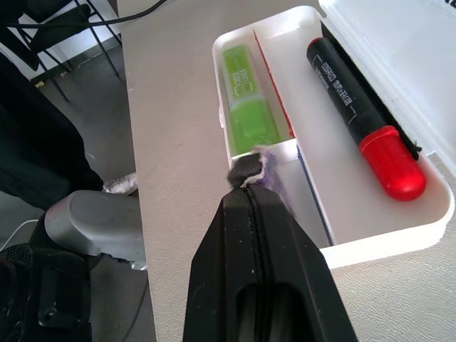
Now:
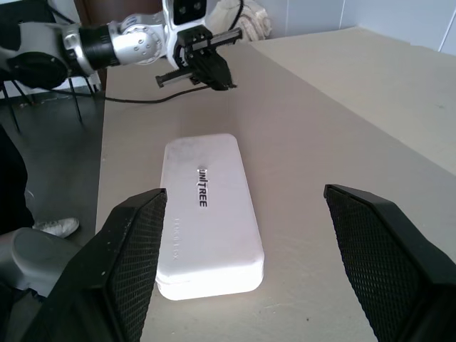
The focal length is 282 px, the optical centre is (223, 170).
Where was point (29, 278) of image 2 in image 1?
[98, 242]
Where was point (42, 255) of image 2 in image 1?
[103, 217]
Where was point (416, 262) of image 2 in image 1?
on the gripper
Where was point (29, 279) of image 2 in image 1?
[98, 244]
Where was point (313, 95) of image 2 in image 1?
out of view
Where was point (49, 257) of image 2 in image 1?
[111, 218]
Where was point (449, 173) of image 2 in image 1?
out of view
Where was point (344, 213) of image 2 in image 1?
on the gripper
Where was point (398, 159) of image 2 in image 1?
out of view
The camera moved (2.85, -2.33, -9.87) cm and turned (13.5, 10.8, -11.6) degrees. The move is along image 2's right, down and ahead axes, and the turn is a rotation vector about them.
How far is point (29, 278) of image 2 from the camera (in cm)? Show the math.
In image 1: (98, 242)
Lens distortion: small
Without the rotation = (98, 242) rotated by (-13.5, -10.8, 11.6) degrees = (-11, 293)
Shift in x = -11 − 29 = -40 px
Pixels from centre = -11 − 223 = -234 px
Depth = (focal length × move right − pixels from centre × move ahead) / shift = (282 × 2.85 − (-234) × (-9.87)) / (-40) = (803.7 − 2309.58) / (-40) = -1505.88 / (-40) = 37.6 cm
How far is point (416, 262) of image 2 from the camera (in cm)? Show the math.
In image 1: it moves with the camera, so can't triangulate
Depth by eye ≈ 5.9 cm
